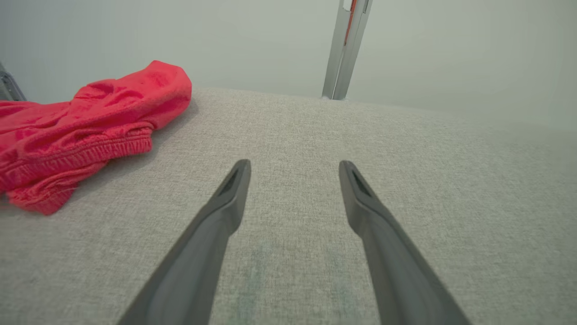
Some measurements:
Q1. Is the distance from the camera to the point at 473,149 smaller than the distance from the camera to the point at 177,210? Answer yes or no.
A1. No.

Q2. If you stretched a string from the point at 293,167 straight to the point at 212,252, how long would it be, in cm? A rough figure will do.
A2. ~14 centimeters.

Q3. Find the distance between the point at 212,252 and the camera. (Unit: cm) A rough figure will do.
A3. ~7 centimeters.

